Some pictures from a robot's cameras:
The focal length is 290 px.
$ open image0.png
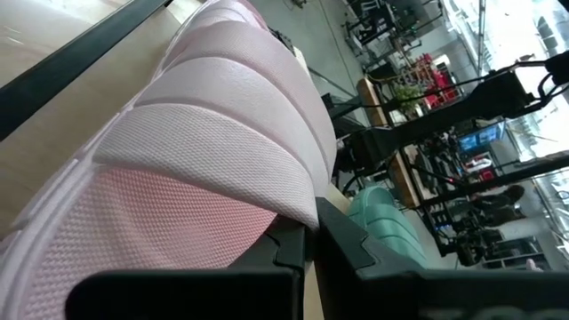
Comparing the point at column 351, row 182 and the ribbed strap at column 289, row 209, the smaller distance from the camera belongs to the ribbed strap at column 289, row 209.
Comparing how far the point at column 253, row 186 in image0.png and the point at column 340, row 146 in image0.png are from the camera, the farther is the point at column 340, row 146 in image0.png.
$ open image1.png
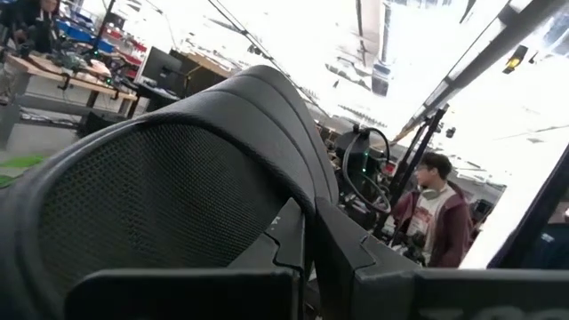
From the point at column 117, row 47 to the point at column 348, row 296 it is 4.593 m.
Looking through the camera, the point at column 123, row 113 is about 3.810 m away.
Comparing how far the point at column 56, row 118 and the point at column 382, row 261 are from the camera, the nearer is the point at column 382, row 261.
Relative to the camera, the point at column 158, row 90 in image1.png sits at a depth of 3.999 m.
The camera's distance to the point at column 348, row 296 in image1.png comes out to 0.064 m.
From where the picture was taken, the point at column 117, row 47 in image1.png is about 3.763 m away.
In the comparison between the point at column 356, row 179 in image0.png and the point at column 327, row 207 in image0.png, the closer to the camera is the point at column 327, row 207 in image0.png.
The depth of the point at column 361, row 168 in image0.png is 0.615 m.
